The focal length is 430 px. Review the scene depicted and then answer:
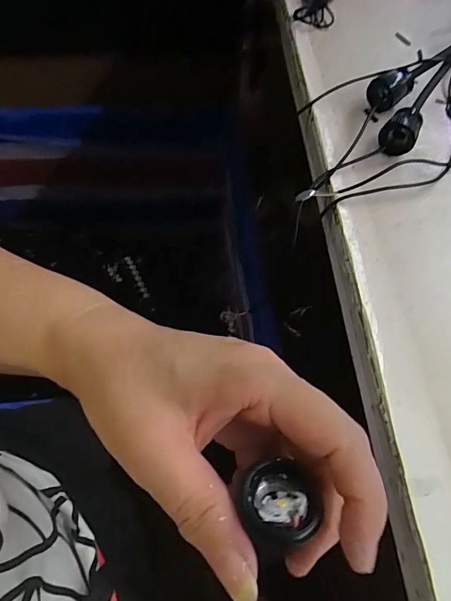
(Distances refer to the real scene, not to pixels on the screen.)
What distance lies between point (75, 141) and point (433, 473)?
2.940 feet

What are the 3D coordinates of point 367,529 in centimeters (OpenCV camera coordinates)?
(4.3, 6.9, 12.8)

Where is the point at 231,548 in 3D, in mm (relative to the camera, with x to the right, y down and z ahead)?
(2, 78, 134)

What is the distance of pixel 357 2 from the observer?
0.47 metres

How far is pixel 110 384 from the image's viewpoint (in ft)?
0.50

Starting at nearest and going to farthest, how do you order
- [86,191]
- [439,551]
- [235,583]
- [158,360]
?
[235,583], [158,360], [439,551], [86,191]

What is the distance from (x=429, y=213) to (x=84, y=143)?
785 millimetres

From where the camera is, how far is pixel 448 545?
0.21 m

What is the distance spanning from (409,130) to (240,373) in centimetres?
28.0

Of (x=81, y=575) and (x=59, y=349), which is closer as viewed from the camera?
(x=59, y=349)

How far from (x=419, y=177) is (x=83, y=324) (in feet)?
0.91

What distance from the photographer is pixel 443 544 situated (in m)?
0.21

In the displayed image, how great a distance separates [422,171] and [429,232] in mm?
49

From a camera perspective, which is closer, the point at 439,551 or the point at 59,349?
the point at 59,349

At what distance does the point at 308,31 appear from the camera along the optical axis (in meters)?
0.45

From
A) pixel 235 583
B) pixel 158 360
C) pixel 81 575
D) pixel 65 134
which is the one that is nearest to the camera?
pixel 235 583

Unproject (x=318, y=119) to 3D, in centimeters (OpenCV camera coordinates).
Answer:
(8.0, -15.6, 36.7)

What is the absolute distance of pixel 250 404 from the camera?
144 mm

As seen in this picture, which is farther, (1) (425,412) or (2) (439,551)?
(1) (425,412)

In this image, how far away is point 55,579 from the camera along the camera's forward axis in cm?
22.8

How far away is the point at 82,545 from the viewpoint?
0.26 metres

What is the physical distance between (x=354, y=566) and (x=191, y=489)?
54 mm

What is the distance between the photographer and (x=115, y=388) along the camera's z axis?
15.0cm
